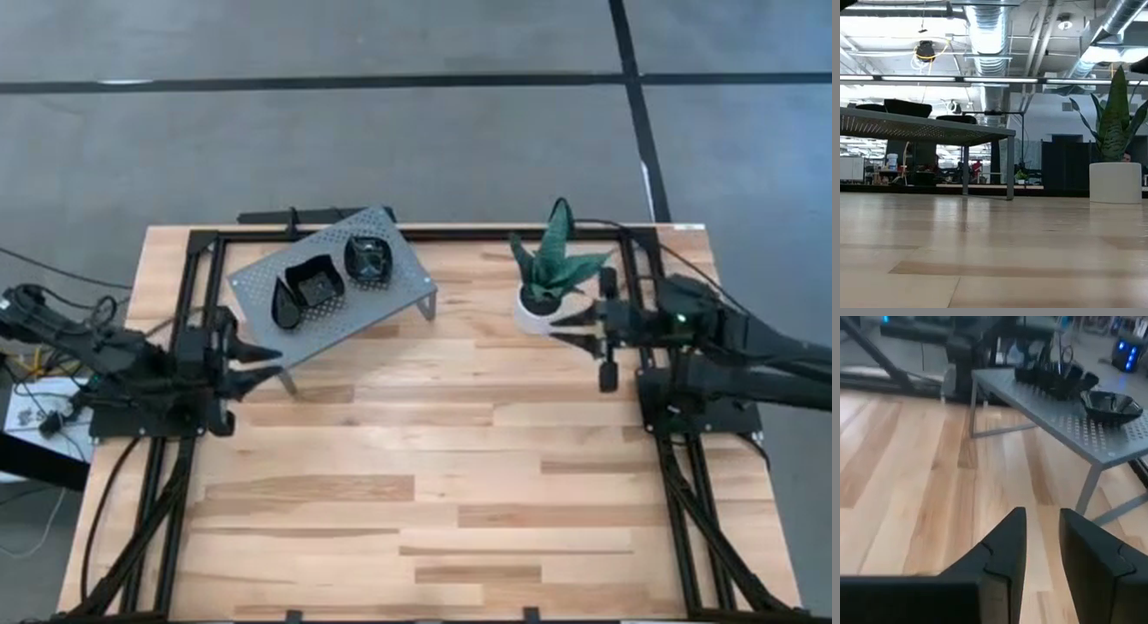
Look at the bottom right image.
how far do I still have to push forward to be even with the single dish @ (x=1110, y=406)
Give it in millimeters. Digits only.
312

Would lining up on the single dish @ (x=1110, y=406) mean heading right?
yes

